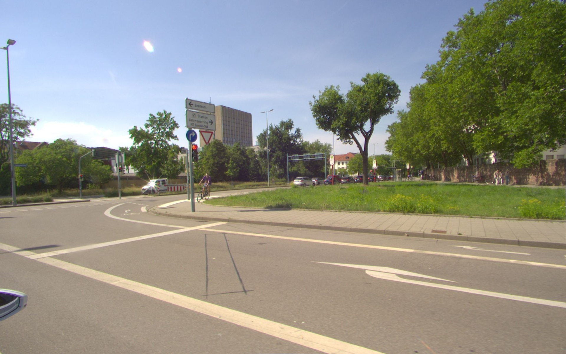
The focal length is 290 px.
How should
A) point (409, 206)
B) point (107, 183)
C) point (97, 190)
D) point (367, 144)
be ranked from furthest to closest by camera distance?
point (107, 183), point (97, 190), point (367, 144), point (409, 206)

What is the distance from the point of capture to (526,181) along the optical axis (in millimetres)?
29410

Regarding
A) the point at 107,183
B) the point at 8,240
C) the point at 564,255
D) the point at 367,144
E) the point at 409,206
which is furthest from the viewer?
the point at 107,183

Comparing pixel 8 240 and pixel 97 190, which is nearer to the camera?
pixel 8 240

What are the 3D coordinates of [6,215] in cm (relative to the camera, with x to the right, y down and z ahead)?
(-1398, 160, 1463)

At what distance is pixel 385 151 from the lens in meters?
65.3

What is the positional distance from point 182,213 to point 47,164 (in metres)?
37.5

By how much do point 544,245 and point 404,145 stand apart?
162ft

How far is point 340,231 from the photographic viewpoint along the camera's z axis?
8933 mm

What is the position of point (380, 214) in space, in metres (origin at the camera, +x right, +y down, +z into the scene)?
(3.74, 1.17, 11.13)

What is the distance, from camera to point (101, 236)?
8719 millimetres

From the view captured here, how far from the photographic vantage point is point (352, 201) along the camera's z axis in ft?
43.8

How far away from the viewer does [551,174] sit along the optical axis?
2644 centimetres

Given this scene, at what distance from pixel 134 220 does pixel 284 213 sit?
6.43m

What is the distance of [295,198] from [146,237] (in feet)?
30.4

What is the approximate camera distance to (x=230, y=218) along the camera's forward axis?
11.5 m

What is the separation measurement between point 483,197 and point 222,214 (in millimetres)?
13127

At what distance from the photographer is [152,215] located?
1419 cm

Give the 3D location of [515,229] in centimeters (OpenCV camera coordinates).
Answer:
(626, 122, 781)

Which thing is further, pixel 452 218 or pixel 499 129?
pixel 499 129

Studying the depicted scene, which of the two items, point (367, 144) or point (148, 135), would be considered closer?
point (367, 144)

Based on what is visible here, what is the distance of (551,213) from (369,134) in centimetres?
1963

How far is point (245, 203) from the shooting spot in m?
15.3
